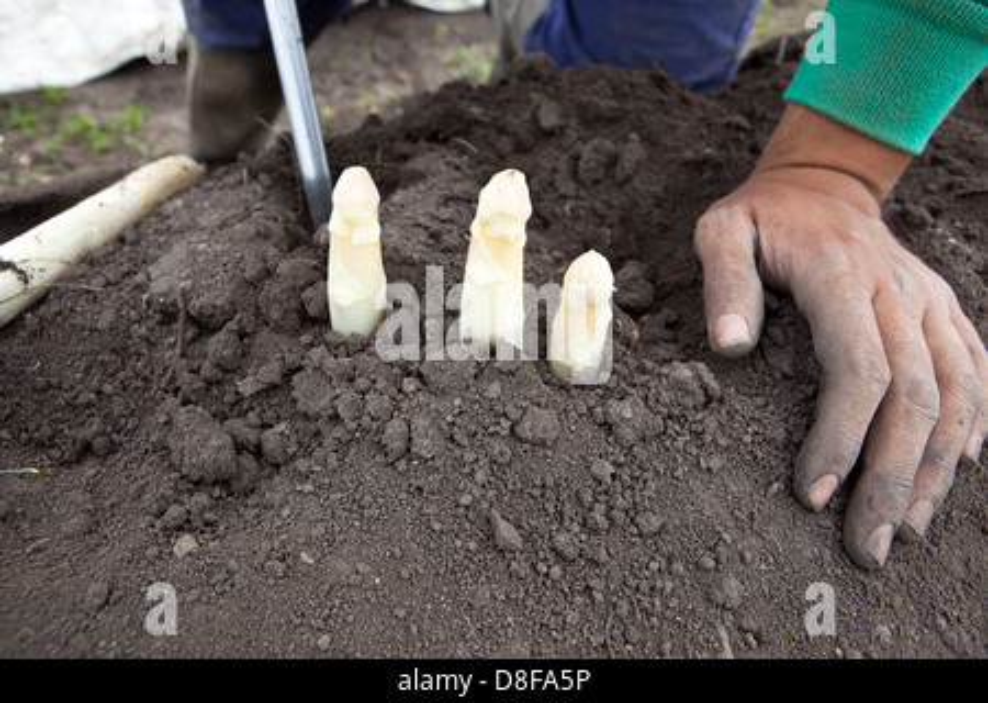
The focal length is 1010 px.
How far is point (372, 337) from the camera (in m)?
0.441
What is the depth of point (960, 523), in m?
0.441
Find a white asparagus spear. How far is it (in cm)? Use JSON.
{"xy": [497, 264], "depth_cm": 40.3}
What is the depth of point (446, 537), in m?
0.398
